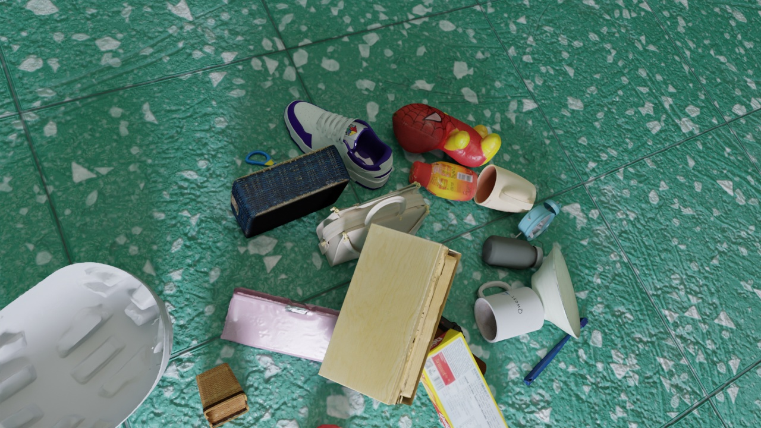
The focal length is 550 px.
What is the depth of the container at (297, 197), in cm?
95.1
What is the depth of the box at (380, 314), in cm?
86.3
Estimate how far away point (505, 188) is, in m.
1.05
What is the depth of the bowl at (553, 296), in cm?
103.8
